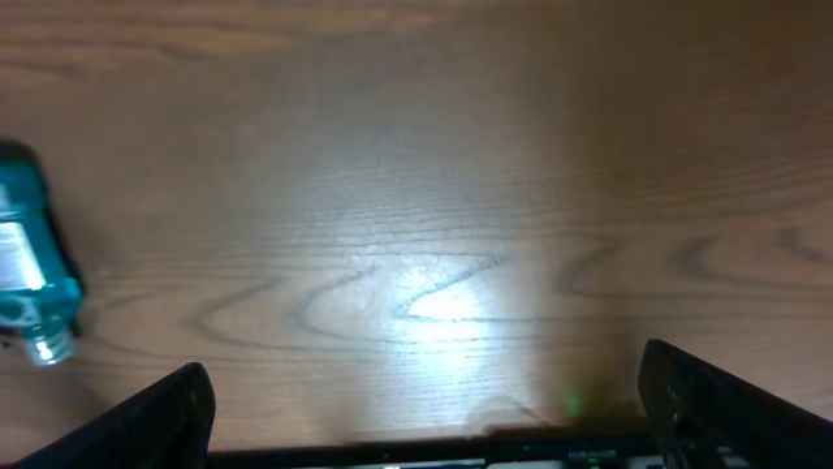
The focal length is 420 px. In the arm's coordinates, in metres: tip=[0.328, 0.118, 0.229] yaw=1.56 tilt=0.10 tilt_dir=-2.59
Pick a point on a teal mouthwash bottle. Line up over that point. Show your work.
Teal mouthwash bottle: pixel (39, 285)
Where the gripper would land: (431, 170)
Offset right in the image ≈ -0.318 m
Offset up in the image ≈ -0.091 m
Image right, in the arm's axes = (cos(yaw), sin(yaw)) = (cos(1.56), sin(1.56)) = (0.011, 1.000)
Image up, in the arm's axes = (-sin(yaw), cos(yaw)) = (-1.000, 0.011)
Move = offset right × image right + offset up × image up = -0.318 × (0.011, 1.000) + (-0.091) × (-1.000, 0.011) = (0.088, -0.319) m
Goal = tip + move = (0.328, 0.118) + (0.088, -0.319) = (0.416, -0.201) m
Distance to move = √(0.088² + (-0.319)²) = 0.331 m
Lined up to begin with (within 0.02 m)? 0.331 ≥ 0.02, so no
